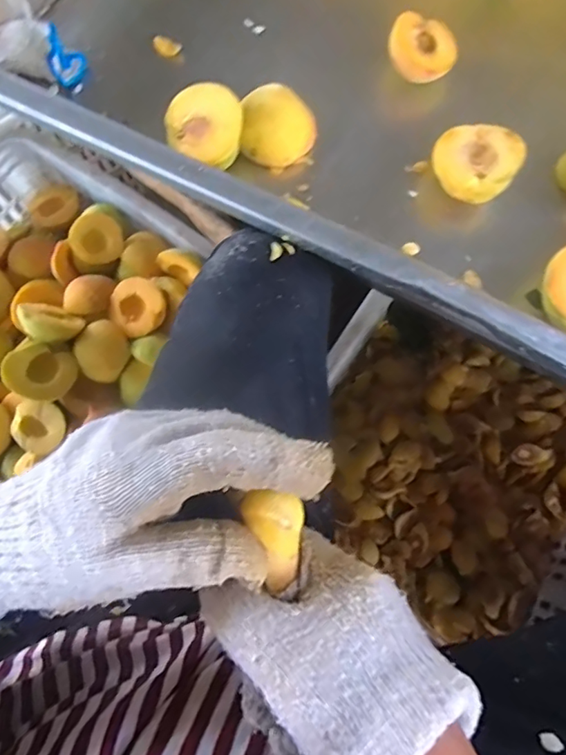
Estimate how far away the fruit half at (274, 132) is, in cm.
42.9
